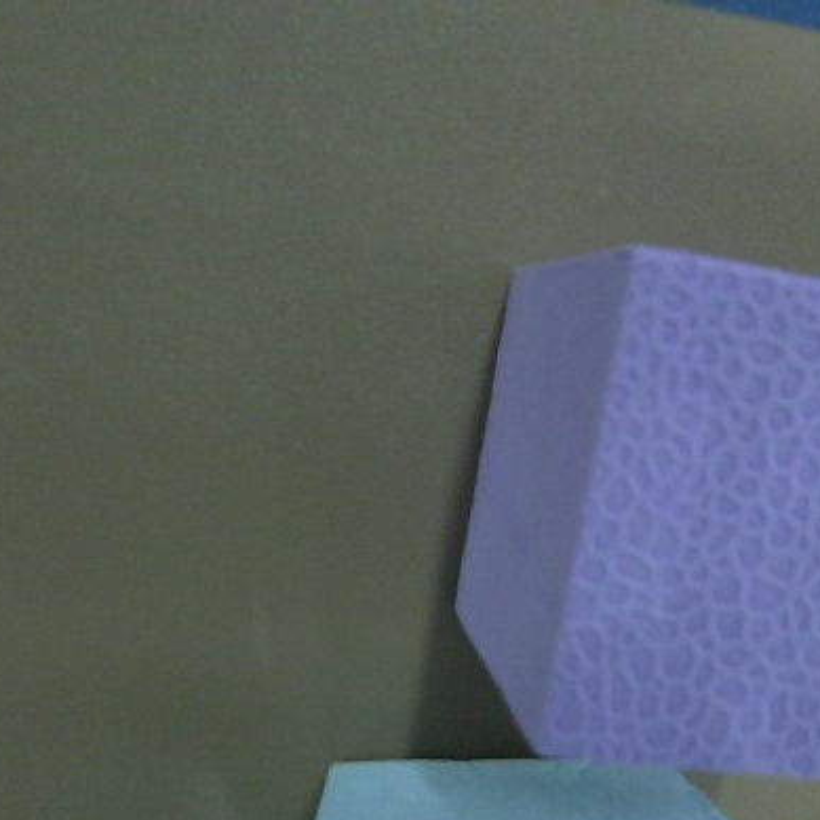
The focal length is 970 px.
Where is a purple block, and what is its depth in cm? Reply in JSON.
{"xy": [766, 500], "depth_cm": 11.3}
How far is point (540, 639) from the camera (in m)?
0.119
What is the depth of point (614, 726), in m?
0.116
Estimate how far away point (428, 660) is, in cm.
17.6
